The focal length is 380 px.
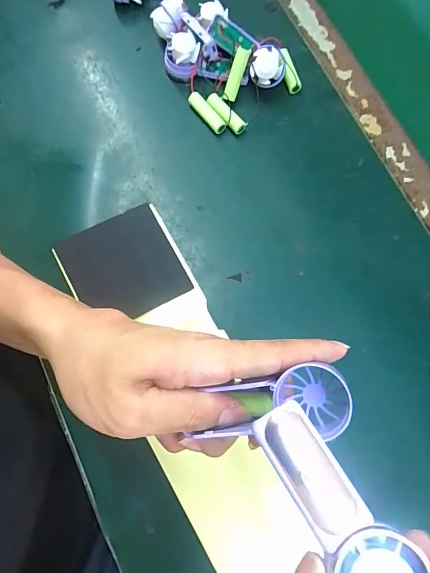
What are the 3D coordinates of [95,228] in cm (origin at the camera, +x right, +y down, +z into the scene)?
(-11.8, -5.7, 37.7)

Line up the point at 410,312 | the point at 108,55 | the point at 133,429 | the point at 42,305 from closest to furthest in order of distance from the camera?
the point at 133,429 < the point at 42,305 < the point at 410,312 < the point at 108,55

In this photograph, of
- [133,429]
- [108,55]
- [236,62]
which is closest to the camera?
[133,429]

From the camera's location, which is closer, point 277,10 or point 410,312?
point 410,312

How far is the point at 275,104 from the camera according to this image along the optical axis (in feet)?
1.408

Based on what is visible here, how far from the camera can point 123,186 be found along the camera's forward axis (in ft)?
1.288

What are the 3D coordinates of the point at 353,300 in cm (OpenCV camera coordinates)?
(13.4, 1.3, 36.7)

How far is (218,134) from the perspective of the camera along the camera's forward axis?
16.40 inches

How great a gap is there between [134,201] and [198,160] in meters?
0.083

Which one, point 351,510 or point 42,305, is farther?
point 42,305

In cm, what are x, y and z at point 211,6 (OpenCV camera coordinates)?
(-0.4, -31.2, 42.4)

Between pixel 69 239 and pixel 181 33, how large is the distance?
25.0cm

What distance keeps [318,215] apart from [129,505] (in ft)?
1.044

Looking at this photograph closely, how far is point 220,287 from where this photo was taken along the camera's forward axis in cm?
37.6

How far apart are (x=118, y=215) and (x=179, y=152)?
0.317 ft

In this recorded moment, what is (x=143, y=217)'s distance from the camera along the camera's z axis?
387 mm

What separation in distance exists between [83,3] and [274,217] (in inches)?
14.25

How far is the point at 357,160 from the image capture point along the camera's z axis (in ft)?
1.341

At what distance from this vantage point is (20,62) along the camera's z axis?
0.446 m

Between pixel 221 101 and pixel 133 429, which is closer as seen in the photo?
pixel 133 429

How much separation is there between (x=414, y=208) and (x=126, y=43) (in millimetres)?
379

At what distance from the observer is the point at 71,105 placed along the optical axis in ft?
1.408

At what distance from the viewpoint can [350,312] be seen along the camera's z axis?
1.199 ft
